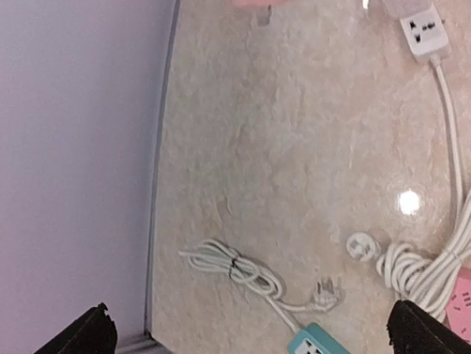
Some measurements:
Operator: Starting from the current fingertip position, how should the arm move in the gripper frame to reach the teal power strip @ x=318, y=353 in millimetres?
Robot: 97mm right, 312mm down and 171mm forward, gripper frame.
